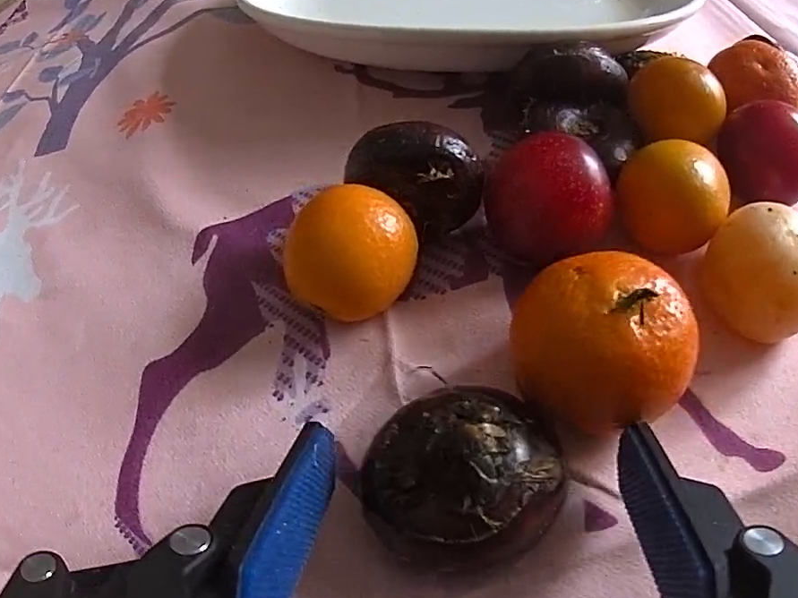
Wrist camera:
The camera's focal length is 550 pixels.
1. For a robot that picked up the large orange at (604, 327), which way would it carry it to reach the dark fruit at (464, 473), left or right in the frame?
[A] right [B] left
B
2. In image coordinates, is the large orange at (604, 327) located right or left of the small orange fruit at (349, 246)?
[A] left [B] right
B
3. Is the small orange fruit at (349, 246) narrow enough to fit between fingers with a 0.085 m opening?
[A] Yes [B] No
A
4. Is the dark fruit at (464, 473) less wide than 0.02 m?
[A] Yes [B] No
B
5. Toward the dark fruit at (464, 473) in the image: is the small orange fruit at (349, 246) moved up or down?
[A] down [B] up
A
